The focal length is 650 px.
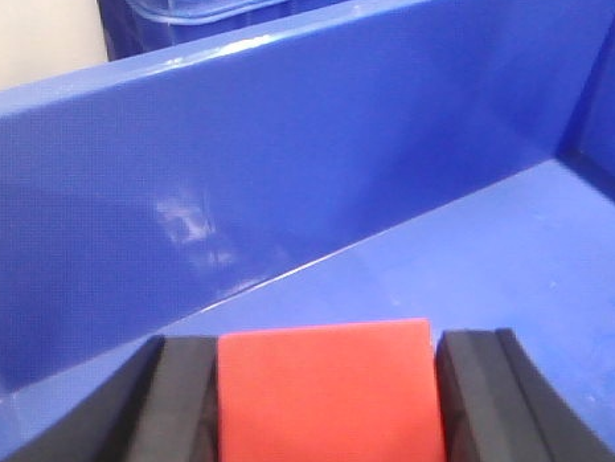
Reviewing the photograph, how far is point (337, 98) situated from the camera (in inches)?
14.31

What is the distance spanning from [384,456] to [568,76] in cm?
42.2

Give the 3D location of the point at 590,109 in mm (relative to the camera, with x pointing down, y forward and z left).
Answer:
(-92, 484, -213)

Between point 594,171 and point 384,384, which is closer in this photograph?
point 384,384

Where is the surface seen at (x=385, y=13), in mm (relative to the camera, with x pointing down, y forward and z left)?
(-116, 346, -42)

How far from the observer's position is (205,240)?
37.7 cm

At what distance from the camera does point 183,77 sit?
1.014ft

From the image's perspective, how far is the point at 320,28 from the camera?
33.3cm

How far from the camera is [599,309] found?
411mm

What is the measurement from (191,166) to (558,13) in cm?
25.5

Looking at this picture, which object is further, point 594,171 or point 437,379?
point 594,171

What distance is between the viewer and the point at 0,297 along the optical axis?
33.0 centimetres

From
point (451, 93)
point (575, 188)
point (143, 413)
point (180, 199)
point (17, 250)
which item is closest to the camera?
point (143, 413)

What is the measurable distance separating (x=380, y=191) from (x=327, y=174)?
51 millimetres

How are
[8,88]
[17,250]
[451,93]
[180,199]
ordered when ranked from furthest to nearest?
1. [451,93]
2. [180,199]
3. [17,250]
4. [8,88]

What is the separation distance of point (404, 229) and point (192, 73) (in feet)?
0.681

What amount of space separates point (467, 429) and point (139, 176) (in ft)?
0.881

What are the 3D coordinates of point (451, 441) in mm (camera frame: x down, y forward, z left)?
(31, 96, -21)

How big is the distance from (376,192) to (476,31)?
0.118 metres

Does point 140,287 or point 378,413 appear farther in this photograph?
point 140,287

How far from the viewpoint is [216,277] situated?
0.401m

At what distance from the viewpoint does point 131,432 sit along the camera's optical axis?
0.289 feet

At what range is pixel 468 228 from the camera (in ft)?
1.511
